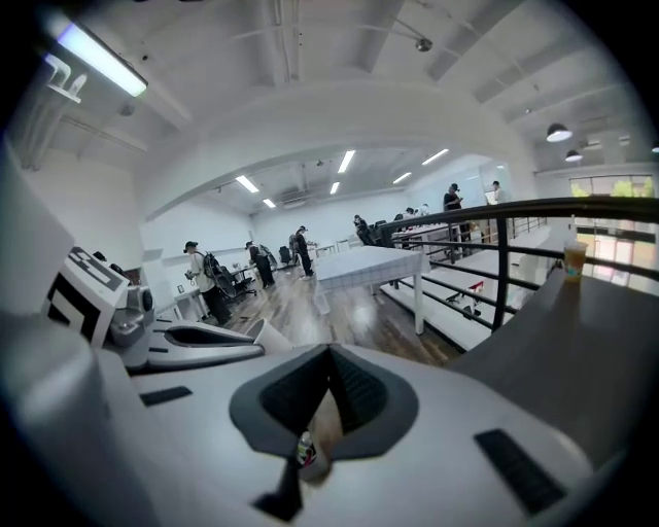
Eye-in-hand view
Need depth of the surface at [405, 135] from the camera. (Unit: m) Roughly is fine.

1.8 m

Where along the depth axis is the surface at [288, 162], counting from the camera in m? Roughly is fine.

1.8 m

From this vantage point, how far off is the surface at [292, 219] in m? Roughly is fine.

5.9 m

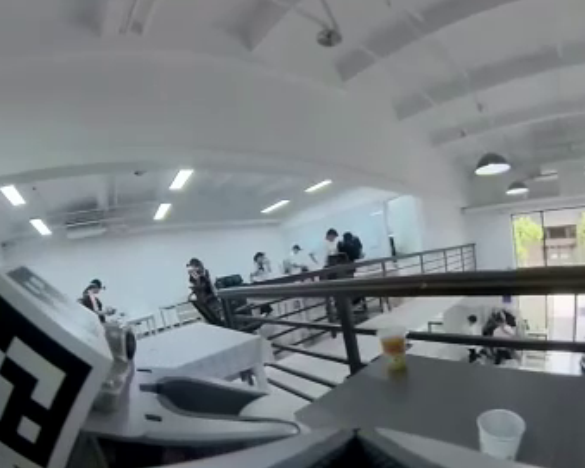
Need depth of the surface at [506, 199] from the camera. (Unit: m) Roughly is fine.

5.5 m

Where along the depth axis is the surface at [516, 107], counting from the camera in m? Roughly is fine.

3.9 m

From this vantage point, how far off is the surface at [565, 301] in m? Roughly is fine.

4.4 m

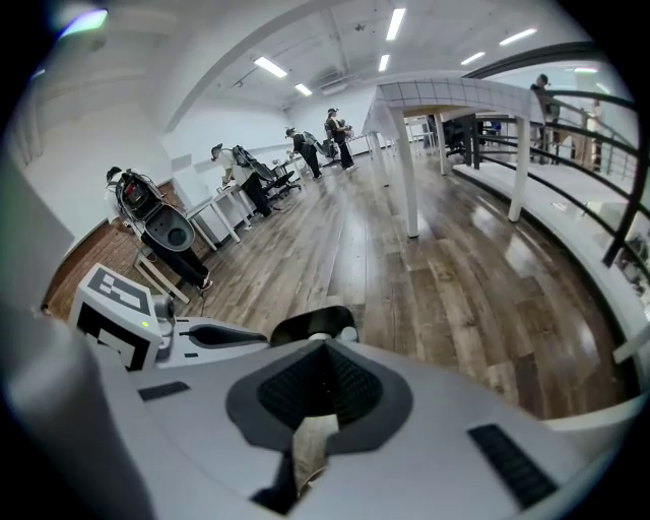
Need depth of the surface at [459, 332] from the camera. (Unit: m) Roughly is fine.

0.4 m

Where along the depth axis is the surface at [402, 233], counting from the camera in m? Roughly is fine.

0.9 m

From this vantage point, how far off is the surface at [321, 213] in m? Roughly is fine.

1.6 m

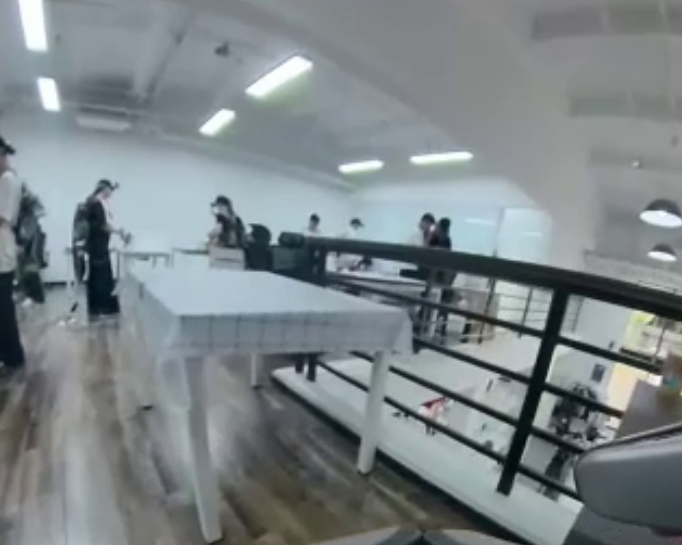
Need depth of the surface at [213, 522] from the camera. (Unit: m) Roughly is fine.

0.8 m

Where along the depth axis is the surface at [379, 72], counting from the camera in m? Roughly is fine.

2.3 m

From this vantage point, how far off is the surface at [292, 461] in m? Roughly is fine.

1.3 m

